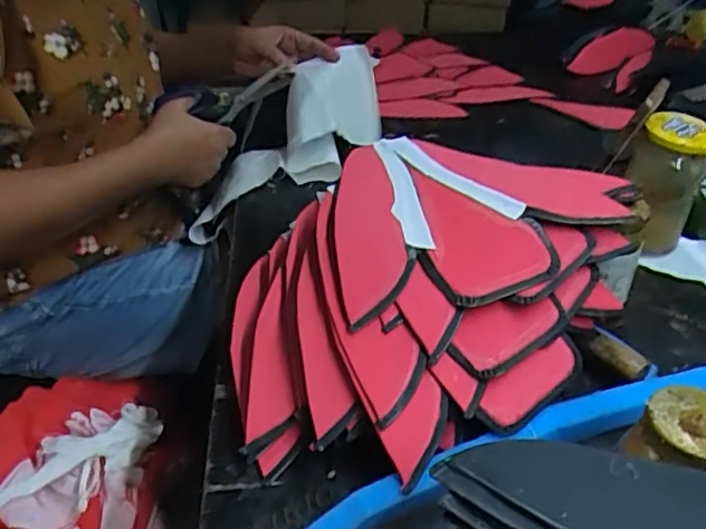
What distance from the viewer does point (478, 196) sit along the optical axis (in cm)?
54.1

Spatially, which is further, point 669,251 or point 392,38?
point 392,38

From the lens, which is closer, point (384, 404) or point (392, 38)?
point (384, 404)

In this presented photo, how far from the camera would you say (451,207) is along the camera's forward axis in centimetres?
53.5

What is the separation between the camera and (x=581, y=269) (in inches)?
19.50

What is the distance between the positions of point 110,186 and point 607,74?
0.775m

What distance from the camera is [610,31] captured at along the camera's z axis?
1065 millimetres

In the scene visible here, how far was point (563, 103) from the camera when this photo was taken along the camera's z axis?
961mm

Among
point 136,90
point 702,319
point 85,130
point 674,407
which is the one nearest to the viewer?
point 674,407

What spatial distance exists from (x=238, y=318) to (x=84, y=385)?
34.5 centimetres

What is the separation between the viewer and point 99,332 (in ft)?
2.560

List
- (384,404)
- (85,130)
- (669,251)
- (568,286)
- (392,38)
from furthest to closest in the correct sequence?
(392,38) → (85,130) → (669,251) → (568,286) → (384,404)

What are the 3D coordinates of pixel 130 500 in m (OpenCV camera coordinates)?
(-0.214, 0.228, 0.654)

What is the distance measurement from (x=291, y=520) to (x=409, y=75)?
797 mm

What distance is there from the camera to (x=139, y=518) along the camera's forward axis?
64.2 centimetres

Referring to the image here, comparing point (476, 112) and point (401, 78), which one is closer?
point (476, 112)

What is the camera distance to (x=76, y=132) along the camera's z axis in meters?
0.743

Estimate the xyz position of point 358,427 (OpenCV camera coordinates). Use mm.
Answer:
(4, 112, 454)

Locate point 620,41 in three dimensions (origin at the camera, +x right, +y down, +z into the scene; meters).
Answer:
(0.439, -0.365, 1.069)

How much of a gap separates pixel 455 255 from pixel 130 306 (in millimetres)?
443

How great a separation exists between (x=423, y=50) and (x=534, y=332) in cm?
79.0

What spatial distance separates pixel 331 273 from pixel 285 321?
5.1 cm

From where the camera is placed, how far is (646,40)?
106.8 centimetres
